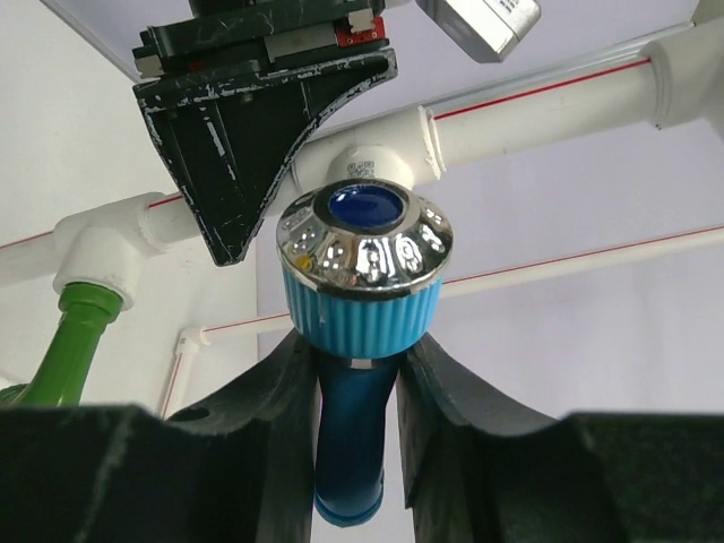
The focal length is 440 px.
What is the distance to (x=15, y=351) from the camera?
453 millimetres

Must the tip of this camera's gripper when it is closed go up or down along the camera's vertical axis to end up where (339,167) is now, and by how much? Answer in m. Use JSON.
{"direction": "up", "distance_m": 0.063}

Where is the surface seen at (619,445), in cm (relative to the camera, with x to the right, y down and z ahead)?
(1.9, 1.2, 3.2)

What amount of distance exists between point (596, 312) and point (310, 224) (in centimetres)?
74.3

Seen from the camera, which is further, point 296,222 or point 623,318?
point 623,318

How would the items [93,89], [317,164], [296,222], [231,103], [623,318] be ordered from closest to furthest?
[296,222], [231,103], [317,164], [93,89], [623,318]

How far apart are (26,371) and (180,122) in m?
0.43

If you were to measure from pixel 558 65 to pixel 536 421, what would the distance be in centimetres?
93.9

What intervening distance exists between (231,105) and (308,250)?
0.10 metres

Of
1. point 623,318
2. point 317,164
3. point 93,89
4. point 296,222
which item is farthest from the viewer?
point 623,318

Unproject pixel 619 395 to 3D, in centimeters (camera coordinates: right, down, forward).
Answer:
(39.9, 18.4, 68.2)

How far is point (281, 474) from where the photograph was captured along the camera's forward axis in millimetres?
68

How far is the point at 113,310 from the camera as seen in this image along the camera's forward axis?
21.5cm

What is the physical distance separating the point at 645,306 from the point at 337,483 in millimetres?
740

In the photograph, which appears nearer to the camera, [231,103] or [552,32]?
[231,103]

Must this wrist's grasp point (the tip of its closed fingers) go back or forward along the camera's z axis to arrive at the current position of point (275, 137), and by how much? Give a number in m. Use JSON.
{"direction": "forward", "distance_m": 0.026}

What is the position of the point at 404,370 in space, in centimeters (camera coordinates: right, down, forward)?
(1.0, 2.3, 10.7)

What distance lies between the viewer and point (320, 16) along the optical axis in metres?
0.15

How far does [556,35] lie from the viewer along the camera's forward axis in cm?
77.4

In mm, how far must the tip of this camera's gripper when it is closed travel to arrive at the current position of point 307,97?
90

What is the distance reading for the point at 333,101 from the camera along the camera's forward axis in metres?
0.17

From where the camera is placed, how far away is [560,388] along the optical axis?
71.1 centimetres

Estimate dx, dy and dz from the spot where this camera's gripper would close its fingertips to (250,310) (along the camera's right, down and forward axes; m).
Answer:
(-0.231, 0.051, 0.759)

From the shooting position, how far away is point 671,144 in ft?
2.50

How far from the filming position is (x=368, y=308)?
0.306ft

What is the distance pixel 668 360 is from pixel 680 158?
0.35 m
